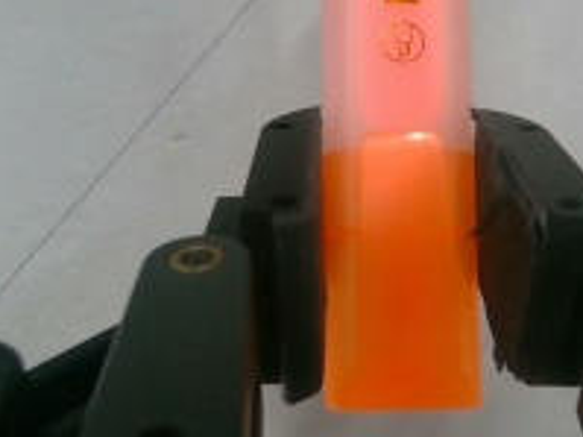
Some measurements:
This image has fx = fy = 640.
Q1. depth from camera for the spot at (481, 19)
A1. 154 mm

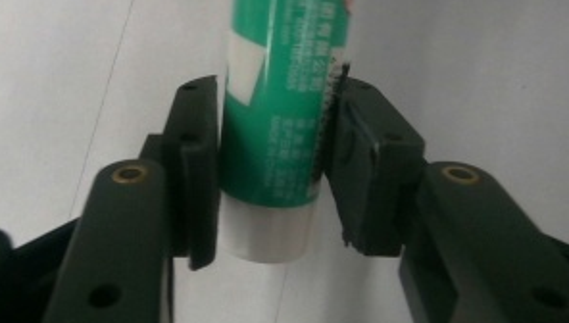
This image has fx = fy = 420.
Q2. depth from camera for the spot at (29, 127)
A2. 174 mm

